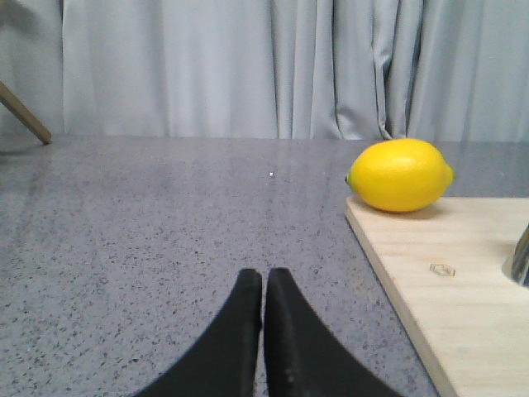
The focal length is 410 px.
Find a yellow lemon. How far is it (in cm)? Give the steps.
Location: (399, 175)
Edge pixels: (372, 205), (429, 144)
Span in pixels = sqrt((429 - 372)^2 + (205 - 144)^2) = 83 px
Real span: about 7.4 cm
Distance from the camera = focal length * real span / span in pixels = 410 * 7.4 / 83 = 36.6 cm
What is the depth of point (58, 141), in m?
0.677
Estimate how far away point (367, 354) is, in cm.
23.8
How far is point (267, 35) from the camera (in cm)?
67.7
